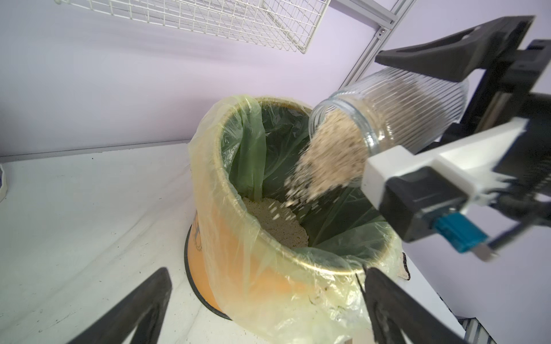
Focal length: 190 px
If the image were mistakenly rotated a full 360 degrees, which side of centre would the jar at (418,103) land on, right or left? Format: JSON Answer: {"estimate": "right"}
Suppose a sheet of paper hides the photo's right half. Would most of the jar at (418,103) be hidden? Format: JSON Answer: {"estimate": "yes"}
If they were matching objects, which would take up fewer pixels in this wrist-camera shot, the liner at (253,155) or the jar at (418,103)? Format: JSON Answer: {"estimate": "the liner"}
